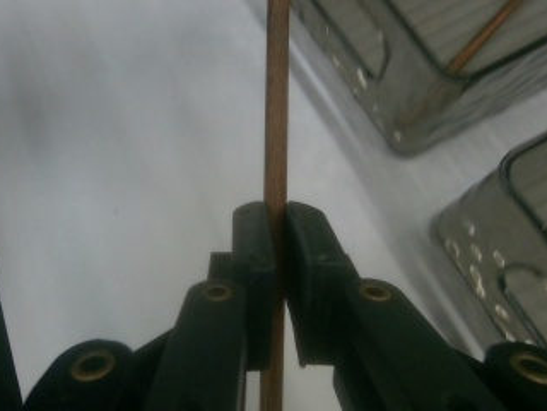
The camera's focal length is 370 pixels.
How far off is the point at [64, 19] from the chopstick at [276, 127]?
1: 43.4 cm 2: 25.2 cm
2
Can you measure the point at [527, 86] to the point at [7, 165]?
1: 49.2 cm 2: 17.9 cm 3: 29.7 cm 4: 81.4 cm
3
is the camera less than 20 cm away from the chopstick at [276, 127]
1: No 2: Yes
2
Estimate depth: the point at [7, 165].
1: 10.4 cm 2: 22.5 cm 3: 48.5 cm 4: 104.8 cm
2
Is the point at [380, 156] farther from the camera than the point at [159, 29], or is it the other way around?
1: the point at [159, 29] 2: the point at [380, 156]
1
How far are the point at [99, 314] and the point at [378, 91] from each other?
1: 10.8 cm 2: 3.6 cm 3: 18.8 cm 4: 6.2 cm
3
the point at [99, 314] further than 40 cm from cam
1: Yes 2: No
2
